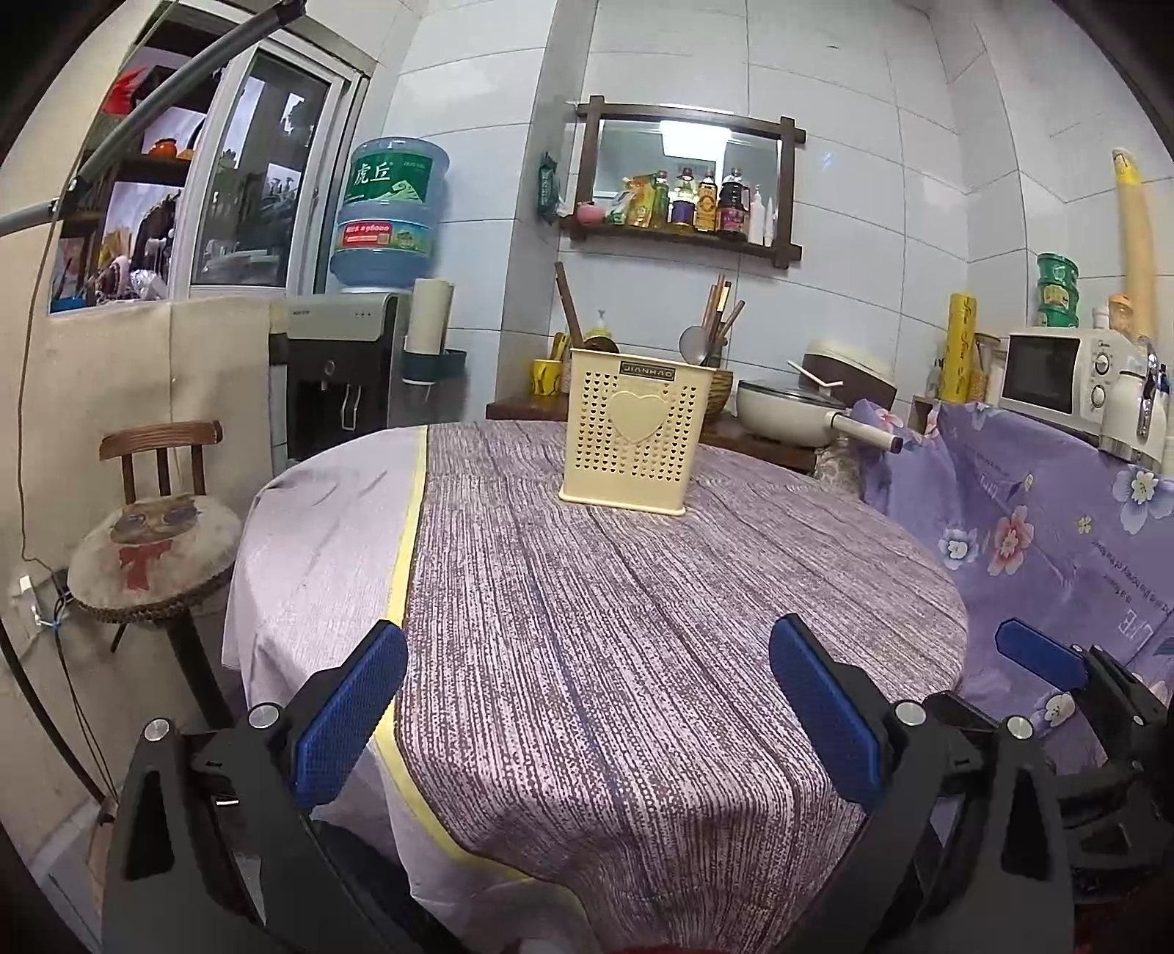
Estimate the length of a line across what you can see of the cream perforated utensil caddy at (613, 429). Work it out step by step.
Physical size ≈ 13.0 cm
Edge pixels: (568, 423), (698, 441)
Apparent size = √((698 - 568)² + (441 - 423)²) = 131 px
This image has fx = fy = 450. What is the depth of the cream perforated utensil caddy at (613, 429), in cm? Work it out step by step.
Depth = focal length × physical size / apparent size = 450 × 13.0 / 131 = 44.7 cm
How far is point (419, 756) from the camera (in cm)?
15.5
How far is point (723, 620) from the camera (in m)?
0.282
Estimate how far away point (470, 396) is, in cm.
113.5
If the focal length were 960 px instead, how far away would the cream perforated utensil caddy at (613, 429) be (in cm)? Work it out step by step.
Depth = focal length × physical size / apparent size = 960 × 13.0 / 131 = 95.3 cm
